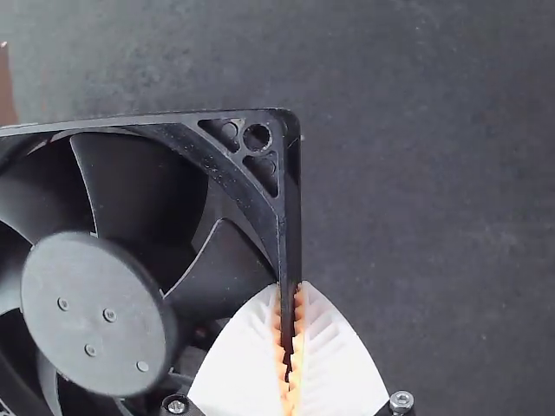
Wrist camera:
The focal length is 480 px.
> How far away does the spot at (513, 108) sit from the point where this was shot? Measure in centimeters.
Roughly 27.5cm.
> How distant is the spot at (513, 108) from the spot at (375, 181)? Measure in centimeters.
~10.9cm
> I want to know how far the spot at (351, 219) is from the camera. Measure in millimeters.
The spot at (351, 219) sits about 303mm away.
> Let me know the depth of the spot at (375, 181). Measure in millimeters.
That's 300mm.
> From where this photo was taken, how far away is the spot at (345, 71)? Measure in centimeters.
Depth: 31.1cm.
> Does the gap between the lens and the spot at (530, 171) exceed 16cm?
Yes.
